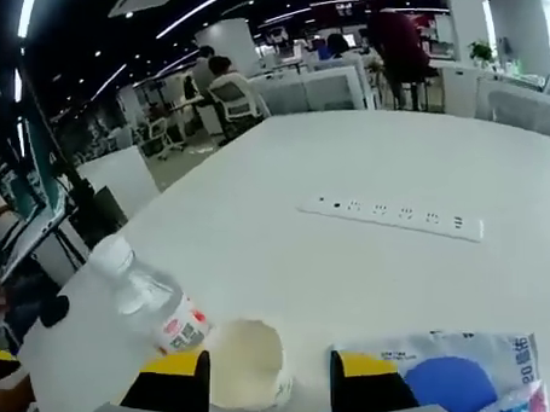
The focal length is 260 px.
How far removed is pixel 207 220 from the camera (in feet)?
1.663

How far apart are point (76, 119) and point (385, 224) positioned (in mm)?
6004

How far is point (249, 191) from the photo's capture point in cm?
56.0

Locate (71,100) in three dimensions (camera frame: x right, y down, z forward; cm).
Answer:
(-423.3, -245.4, 384.8)

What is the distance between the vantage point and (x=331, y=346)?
0.757 feet

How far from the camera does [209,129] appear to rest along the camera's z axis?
388.4cm

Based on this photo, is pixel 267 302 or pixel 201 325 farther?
pixel 267 302

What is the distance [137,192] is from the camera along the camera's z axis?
6.110 ft

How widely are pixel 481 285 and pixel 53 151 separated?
3.205ft

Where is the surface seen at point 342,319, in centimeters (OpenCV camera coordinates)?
(7.6, 12.3, 25.5)

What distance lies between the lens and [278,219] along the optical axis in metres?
0.444

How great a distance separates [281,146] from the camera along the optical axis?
75.0 centimetres

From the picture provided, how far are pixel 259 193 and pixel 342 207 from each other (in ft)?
0.624

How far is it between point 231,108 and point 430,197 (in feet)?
8.950

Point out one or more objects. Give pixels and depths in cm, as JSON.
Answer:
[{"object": "white power strip", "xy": [392, 216], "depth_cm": 37.1}]

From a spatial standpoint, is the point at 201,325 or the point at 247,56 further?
the point at 247,56

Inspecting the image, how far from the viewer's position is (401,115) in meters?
0.773

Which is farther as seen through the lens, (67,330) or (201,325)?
(67,330)
